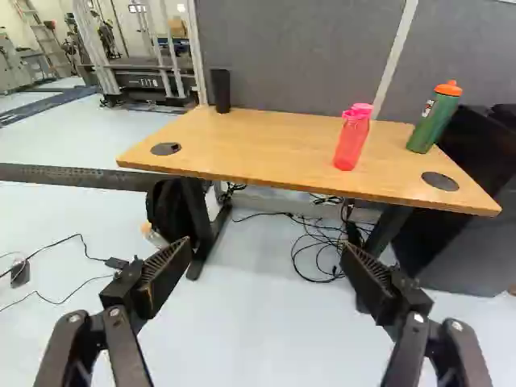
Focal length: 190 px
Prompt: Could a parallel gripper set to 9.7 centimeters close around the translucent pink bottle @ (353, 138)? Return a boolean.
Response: true

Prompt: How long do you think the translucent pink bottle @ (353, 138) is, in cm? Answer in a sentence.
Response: A ruler laid along the translucent pink bottle @ (353, 138) would read about 17.1 centimeters.

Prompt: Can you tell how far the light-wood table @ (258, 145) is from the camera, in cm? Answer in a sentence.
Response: From the viewpoint of this photo, the light-wood table @ (258, 145) is 66.1 centimeters away.

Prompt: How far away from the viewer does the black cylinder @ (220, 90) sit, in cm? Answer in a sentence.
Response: The distance from the camera to the black cylinder @ (220, 90) is 82.6 centimeters.

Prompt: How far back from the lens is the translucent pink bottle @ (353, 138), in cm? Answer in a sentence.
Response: Looking through the camera, the translucent pink bottle @ (353, 138) is about 49.5 centimeters away.

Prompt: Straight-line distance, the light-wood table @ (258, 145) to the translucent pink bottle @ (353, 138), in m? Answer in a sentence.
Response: The straight-line distance between the light-wood table @ (258, 145) and the translucent pink bottle @ (353, 138) is 0.304 meters.

